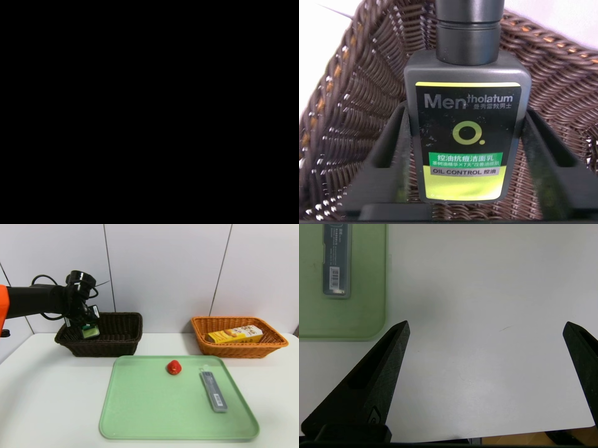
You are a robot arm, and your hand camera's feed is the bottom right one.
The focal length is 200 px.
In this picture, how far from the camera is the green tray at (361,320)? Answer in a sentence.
Judging by eye, the green tray at (361,320) is 331 mm from the camera.

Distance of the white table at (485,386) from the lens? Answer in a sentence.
The camera sees the white table at (485,386) at a depth of 347 mm.

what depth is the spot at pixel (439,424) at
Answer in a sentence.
In this image, the depth of the spot at pixel (439,424) is roughly 339 mm.

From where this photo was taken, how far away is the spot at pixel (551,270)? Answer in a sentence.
In camera coordinates, the spot at pixel (551,270) has a depth of 367 mm.

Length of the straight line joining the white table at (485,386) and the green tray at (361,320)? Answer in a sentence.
The real-world distance between the white table at (485,386) and the green tray at (361,320) is approximately 230 mm.

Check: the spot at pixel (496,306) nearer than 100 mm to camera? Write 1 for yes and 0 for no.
0

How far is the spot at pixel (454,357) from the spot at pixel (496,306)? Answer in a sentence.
In the real scene, the spot at pixel (454,357) and the spot at pixel (496,306) are separated by 118 mm, point to point.

